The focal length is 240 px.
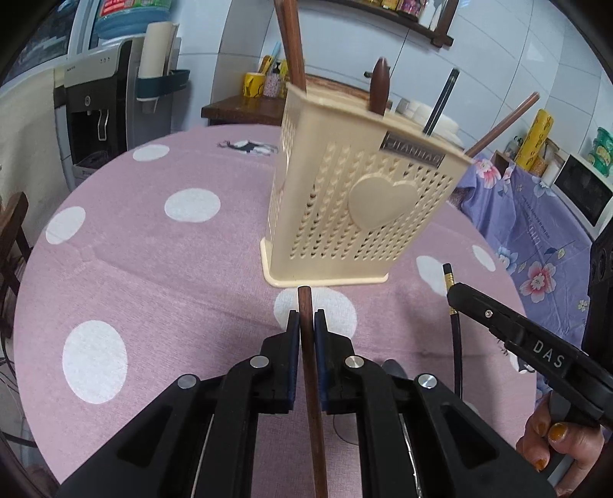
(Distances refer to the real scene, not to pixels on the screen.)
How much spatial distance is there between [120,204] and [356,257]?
28.2 cm

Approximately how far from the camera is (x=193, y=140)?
370mm

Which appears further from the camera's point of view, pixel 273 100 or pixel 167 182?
pixel 273 100

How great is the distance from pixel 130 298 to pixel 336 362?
175mm

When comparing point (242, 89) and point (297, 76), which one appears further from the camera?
point (242, 89)

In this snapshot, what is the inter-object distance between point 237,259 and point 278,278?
45 millimetres

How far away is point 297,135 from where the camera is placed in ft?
0.370

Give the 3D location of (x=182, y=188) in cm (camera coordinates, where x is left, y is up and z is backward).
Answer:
(16.2, 9.0, -26.6)

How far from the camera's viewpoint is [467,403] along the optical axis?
15.8 cm

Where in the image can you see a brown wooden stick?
[311, 368]

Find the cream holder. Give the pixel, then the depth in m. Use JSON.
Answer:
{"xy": [360, 199], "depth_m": 0.147}

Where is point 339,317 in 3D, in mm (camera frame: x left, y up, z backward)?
(-28, -53, -199)

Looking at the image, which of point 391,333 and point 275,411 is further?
point 391,333

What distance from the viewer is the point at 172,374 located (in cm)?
12.9

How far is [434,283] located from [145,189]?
392mm

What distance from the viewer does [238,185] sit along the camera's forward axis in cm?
29.8

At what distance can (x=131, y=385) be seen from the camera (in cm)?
11.1

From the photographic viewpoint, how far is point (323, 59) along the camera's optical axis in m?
0.754

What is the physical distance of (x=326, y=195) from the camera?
0.140 m
